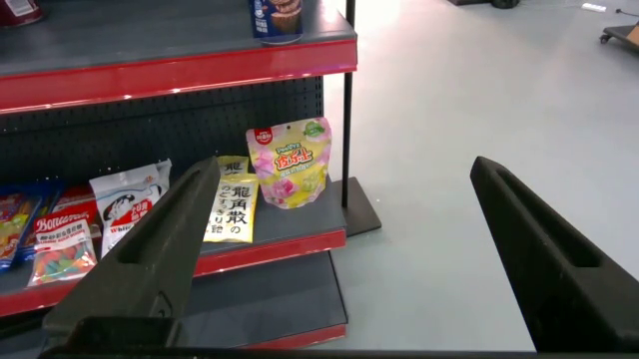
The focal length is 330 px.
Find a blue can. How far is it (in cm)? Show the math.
Location: (276, 21)
Edges: (253, 22), (301, 22)
Span in pixels = 301 − 253 = 48 px
Actual span ≈ 5.6 cm
Depth = focal length × actual span / span in pixels = 330 × 5.6 / 48 = 38.5 cm
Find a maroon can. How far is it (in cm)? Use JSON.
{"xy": [16, 16], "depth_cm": 47.7}
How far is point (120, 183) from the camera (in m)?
0.744
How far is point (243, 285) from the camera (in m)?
1.072
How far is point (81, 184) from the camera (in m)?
0.831
